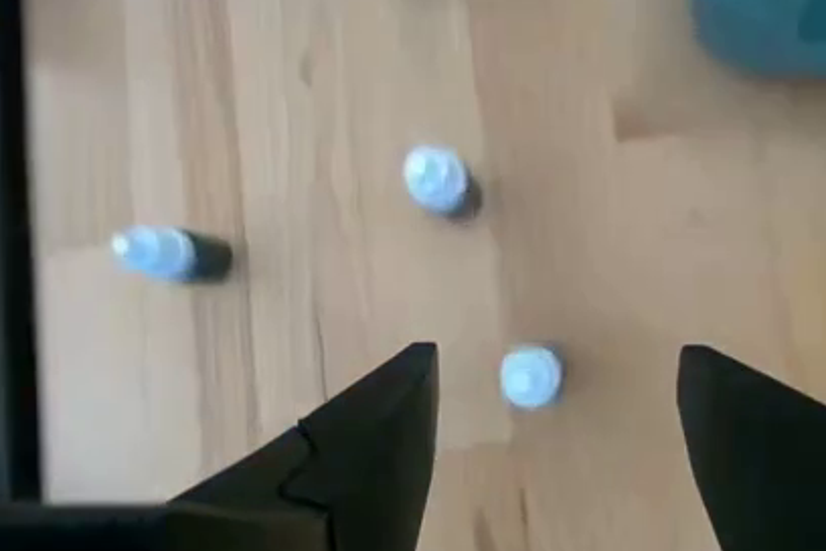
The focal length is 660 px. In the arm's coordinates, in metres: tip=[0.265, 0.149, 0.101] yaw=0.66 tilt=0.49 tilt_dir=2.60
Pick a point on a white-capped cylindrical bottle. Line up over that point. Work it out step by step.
White-capped cylindrical bottle: at (531, 381)
Where the gripper would land: (599, 351)
Offset right in the image ≈ -0.017 m
Offset up in the image ≈ -0.007 m
Image right, in the arm's axes = (cos(yaw), sin(yaw)) = (cos(0.66), sin(0.66)) = (0.790, 0.613)
Image up, in the arm's axes = (-sin(yaw), cos(yaw)) = (-0.613, 0.790)
Move = offset right · image right + offset up · image up = -0.017 · (0.790, 0.613) + (-0.007) · (-0.613, 0.790) = (-0.009, -0.016) m
Target = tip + move = (0.265, 0.149) + (-0.009, -0.016) = (0.256, 0.133) m
Length of the move = √((-0.009)² + (-0.016)²) = 0.018 m
Lined up already (within 0.02 m)? 0.018 < 0.02, so yes
